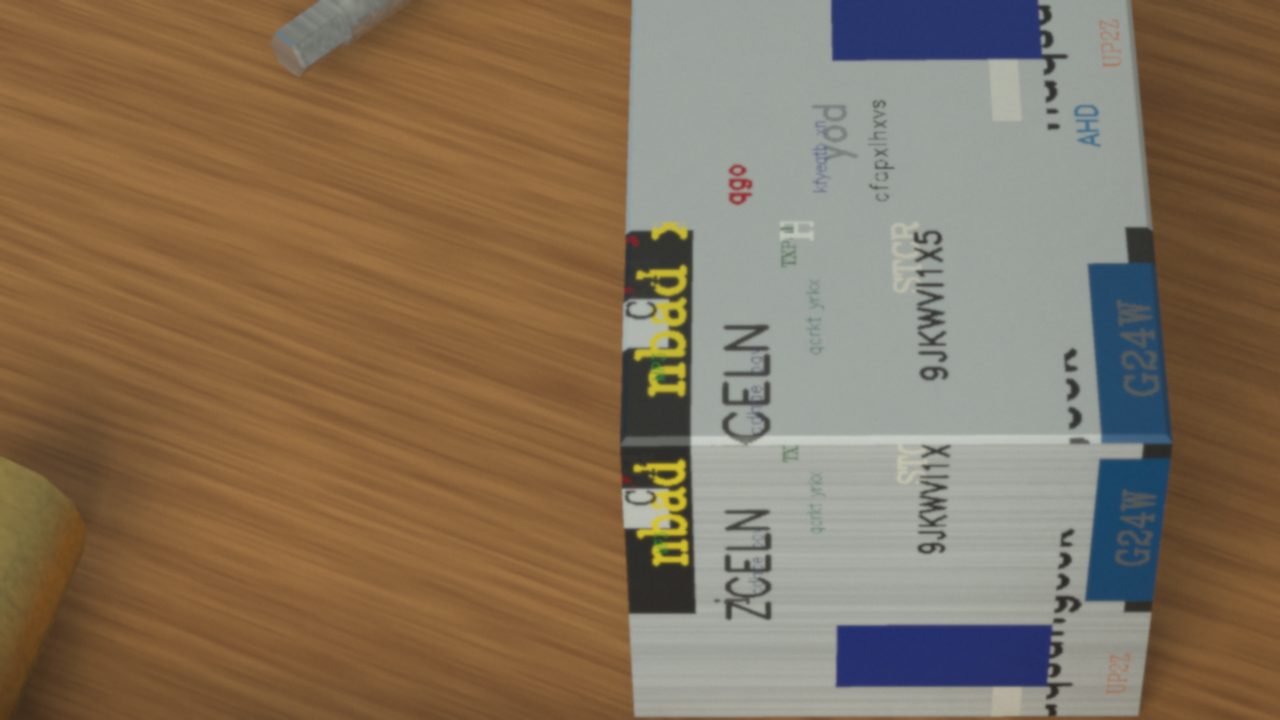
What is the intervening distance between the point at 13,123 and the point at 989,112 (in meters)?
0.171

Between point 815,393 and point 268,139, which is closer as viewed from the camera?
point 815,393

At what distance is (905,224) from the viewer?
0.485 m

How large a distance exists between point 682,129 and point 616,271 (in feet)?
0.224

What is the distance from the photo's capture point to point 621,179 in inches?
22.64

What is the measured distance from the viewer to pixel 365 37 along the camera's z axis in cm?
59.7

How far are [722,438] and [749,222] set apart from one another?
0.119 feet

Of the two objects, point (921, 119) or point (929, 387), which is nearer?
point (929, 387)

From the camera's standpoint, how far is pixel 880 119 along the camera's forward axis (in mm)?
498

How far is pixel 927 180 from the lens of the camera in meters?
0.490

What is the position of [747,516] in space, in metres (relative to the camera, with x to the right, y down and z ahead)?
(0.014, 0.020, 0.475)

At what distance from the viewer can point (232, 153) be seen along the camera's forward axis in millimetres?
581

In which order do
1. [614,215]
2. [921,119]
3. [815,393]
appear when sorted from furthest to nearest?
[614,215]
[921,119]
[815,393]

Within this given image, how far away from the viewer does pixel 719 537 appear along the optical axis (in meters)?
0.478

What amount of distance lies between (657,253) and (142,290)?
11.1cm

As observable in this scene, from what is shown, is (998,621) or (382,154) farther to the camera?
(382,154)

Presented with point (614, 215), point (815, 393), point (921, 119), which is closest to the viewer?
point (815, 393)

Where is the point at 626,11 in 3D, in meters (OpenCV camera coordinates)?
(-0.002, -0.056, 0.599)

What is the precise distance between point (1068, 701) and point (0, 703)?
0.471 feet

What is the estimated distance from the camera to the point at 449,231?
0.569 metres

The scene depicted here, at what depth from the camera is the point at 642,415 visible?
1.529ft

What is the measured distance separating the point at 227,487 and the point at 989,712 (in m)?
0.116

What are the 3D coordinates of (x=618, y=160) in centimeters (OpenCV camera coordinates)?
(-0.3, -3.1, 57.8)
